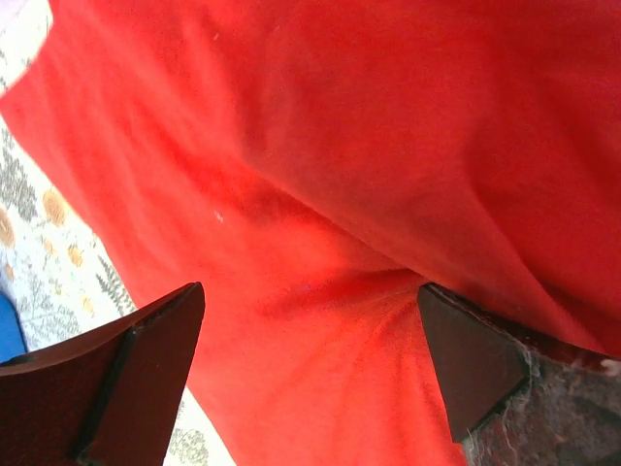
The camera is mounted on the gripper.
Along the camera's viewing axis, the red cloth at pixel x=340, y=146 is 0.140 metres out.
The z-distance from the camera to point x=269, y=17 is 0.143 metres.
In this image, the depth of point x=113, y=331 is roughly 0.094 metres.
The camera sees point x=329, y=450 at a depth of 0.197 metres.
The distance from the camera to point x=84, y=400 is 0.073 metres.
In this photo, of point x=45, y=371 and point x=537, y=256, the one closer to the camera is point x=45, y=371.
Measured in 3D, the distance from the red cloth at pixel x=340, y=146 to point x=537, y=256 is 0.075 metres.
